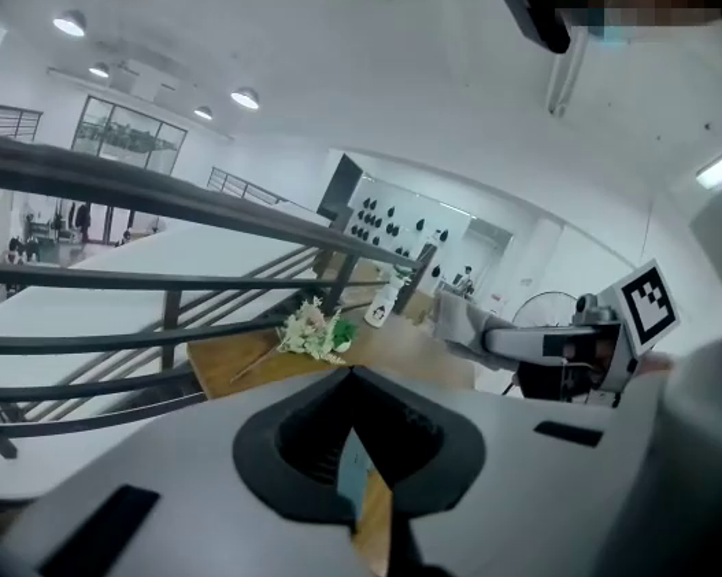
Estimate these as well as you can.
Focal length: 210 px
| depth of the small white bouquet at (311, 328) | 0.53 meters |
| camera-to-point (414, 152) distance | 2.30 meters |
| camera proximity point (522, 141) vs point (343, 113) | point (522, 141) |
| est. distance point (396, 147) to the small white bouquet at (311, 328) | 2.79 meters |
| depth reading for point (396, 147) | 2.38 meters |
